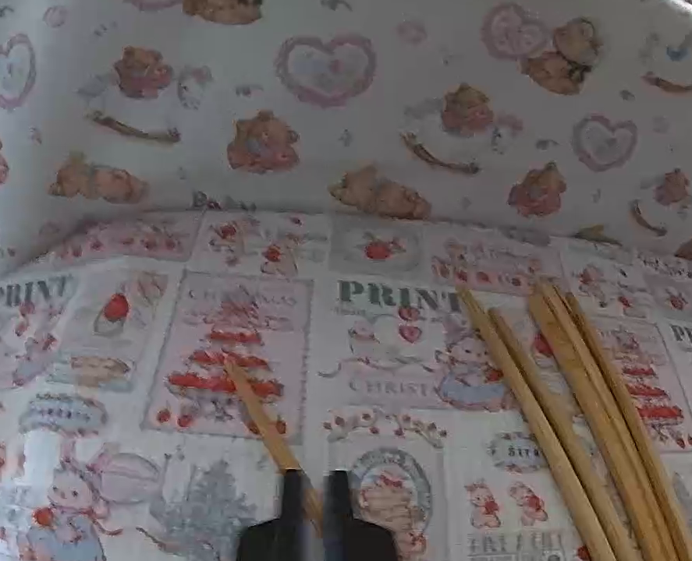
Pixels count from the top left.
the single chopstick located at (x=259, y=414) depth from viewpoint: 0.15m
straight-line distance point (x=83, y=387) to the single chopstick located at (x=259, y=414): 0.07m
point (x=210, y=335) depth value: 0.17m
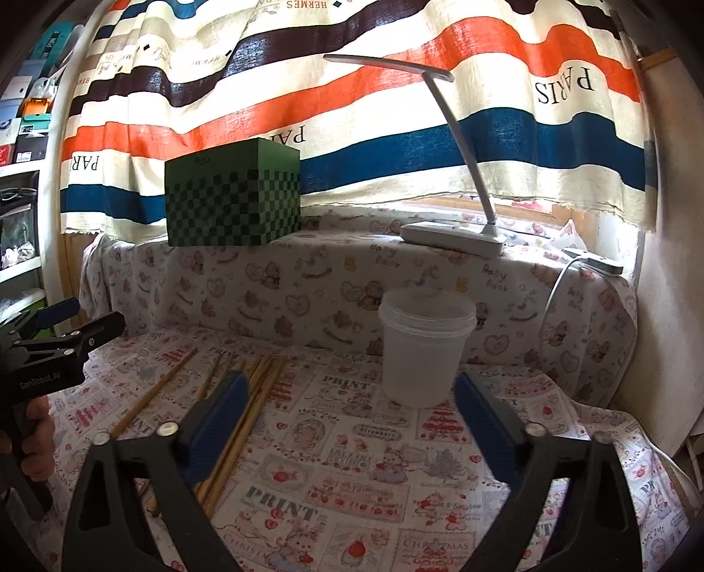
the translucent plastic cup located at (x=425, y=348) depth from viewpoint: 0.23m
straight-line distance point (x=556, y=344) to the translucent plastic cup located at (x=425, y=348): 0.23m
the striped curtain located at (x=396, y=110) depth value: 0.33m
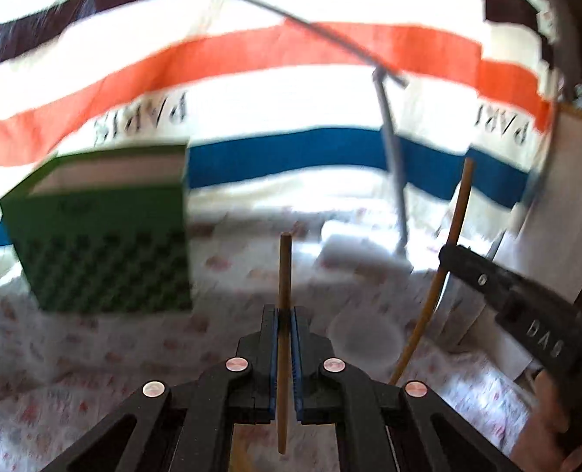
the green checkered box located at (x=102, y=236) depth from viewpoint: 0.17m
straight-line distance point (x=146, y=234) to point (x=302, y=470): 0.30m
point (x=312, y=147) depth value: 0.33m
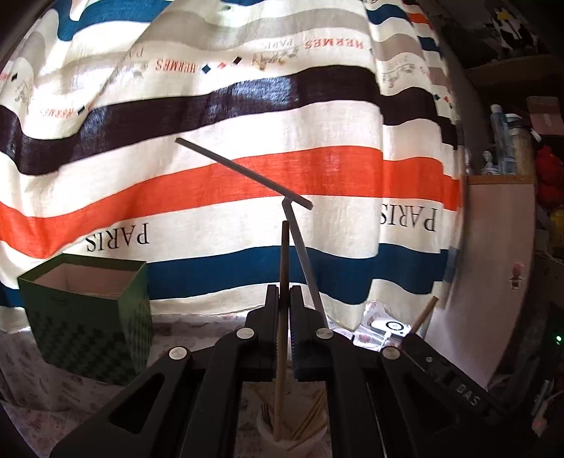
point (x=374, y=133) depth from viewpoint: 0.24m
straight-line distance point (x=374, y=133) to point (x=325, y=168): 0.08m
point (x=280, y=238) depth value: 0.34m
